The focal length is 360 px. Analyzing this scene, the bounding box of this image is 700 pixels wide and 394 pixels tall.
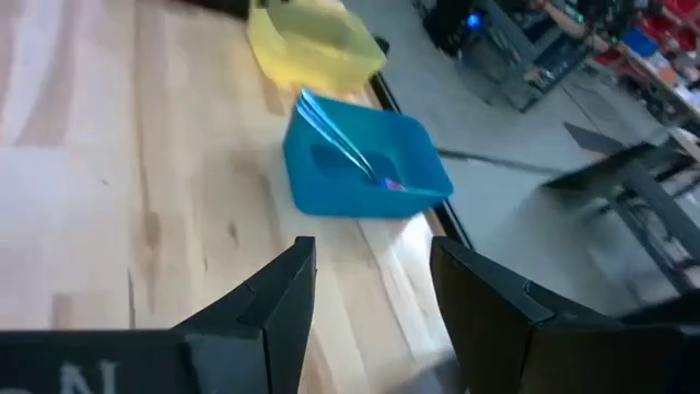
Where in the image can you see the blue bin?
(328, 170)

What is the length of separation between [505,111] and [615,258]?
58.88 inches

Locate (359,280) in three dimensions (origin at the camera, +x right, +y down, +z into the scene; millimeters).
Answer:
(12, 88, 364)

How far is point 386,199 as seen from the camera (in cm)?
38.7

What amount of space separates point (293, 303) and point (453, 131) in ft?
8.666

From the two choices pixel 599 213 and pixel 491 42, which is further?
pixel 491 42

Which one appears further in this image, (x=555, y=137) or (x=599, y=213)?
(x=555, y=137)

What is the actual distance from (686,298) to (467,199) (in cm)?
115.0

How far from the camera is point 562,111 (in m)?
4.030

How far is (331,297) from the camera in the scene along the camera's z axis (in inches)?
13.29

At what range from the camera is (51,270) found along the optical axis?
0.803 feet

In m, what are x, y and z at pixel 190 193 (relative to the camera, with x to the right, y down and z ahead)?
(-0.146, -0.001, 0.331)

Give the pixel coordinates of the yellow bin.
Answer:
(312,44)

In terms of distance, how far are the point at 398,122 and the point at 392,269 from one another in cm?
19.3

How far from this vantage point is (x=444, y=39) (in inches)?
129.07

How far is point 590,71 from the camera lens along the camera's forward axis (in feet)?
16.666

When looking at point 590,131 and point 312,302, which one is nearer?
point 312,302

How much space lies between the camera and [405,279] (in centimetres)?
39.3

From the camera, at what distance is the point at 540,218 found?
7.895 ft
